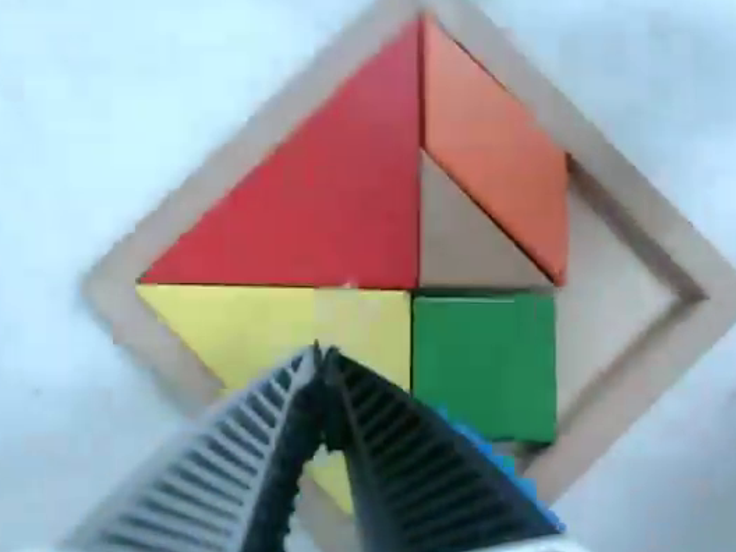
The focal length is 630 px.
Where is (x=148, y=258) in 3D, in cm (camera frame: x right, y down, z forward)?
(-5.2, -0.4, 15.0)

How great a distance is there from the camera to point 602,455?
0.16m

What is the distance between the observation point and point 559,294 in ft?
0.52

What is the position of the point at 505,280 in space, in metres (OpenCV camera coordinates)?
(0.033, 0.001, 0.151)

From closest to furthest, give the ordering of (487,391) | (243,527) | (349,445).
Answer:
(243,527) < (349,445) < (487,391)

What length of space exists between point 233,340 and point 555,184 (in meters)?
0.09

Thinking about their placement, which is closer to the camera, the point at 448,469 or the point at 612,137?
the point at 448,469

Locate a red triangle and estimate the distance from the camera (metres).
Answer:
(317,193), 0.150 metres

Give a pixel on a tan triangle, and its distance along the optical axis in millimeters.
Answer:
[463, 240], 151 millimeters

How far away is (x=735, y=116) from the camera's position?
0.529ft

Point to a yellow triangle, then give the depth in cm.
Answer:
(261, 325), 15.0 cm

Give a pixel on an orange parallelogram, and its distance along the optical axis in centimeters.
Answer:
(498, 145), 15.1 centimeters

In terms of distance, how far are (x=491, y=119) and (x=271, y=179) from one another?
0.06 meters

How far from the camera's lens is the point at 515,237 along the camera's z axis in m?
0.15

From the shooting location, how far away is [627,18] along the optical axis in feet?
0.53

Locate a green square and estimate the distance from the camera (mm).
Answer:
[484, 358], 150 mm

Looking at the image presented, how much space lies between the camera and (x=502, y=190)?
5.93 inches

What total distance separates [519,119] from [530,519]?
9.8 centimetres

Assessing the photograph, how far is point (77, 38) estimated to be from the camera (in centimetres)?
15.8

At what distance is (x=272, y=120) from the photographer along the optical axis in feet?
0.49

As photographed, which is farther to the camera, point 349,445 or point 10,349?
point 10,349

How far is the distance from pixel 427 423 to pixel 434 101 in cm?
8.1
